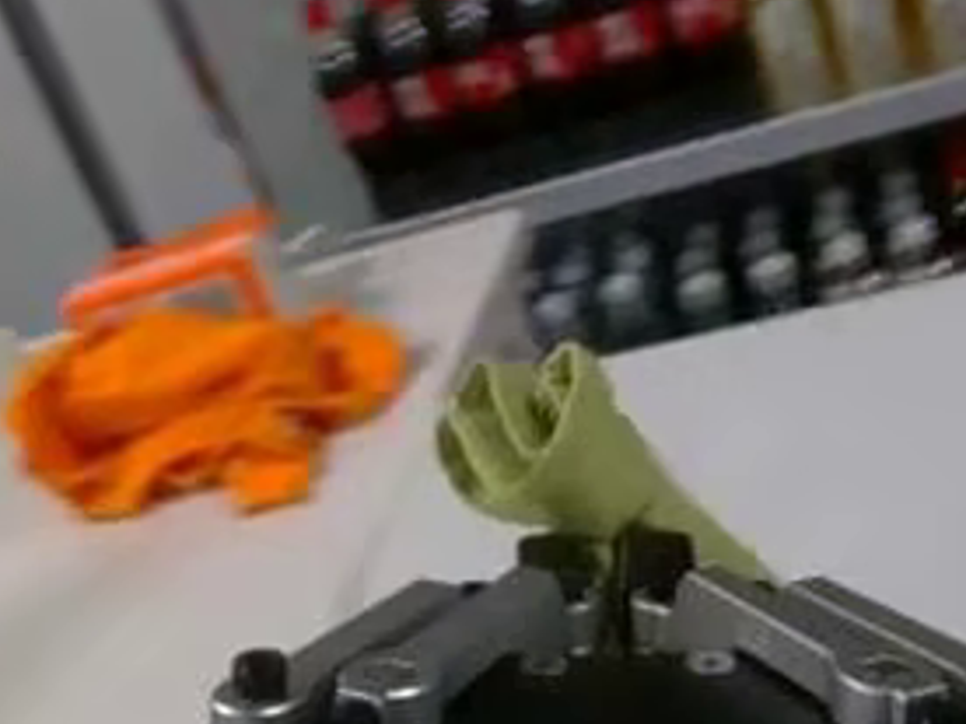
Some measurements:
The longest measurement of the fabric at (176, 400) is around 23 centimetres.
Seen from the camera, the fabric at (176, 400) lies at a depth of 70 centimetres.
